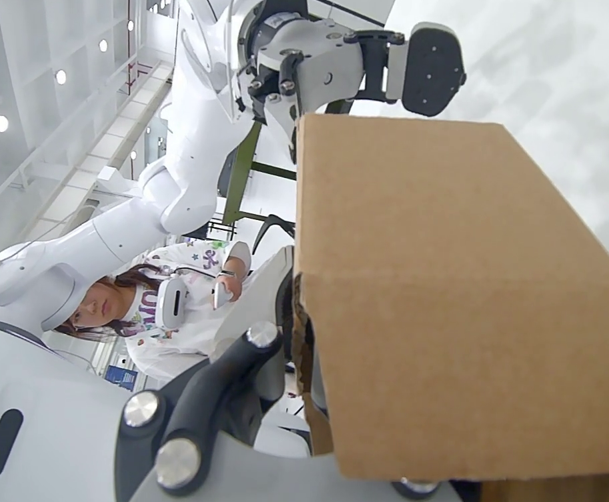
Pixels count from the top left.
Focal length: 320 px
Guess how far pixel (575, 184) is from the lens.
~185 millimeters
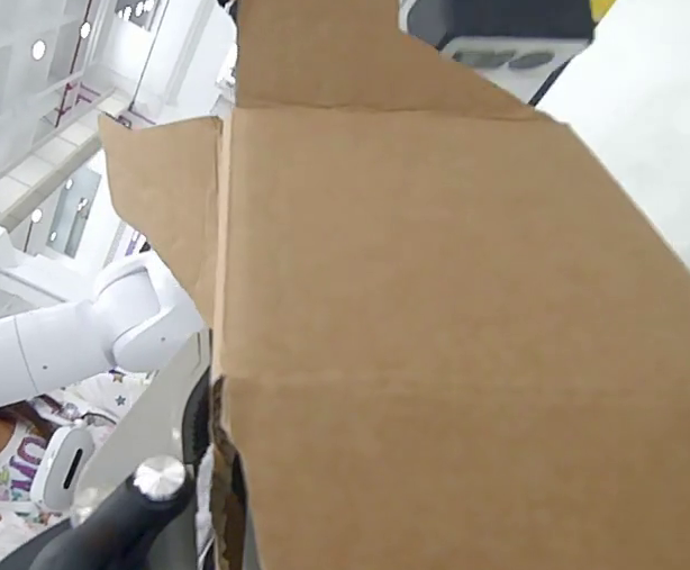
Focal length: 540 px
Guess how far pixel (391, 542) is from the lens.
~64 millimeters
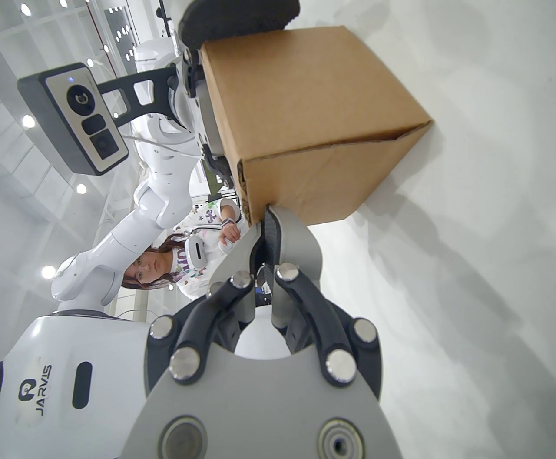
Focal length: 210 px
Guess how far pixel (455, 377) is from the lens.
~93 millimeters
